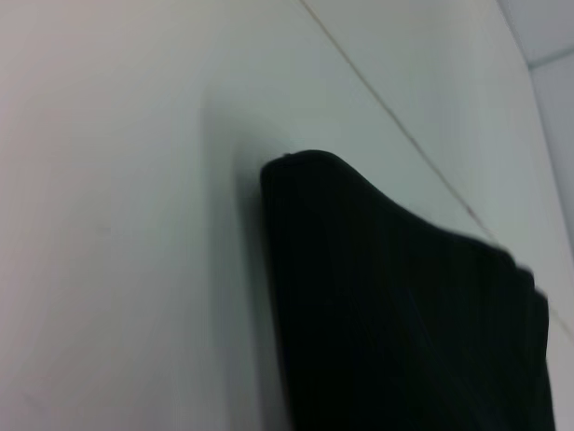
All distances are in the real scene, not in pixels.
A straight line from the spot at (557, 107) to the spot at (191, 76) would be 849mm long.
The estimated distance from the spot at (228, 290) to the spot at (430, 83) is 314mm.
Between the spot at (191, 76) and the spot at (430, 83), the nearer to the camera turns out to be the spot at (191, 76).
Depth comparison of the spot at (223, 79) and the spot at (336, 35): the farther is the spot at (336, 35).
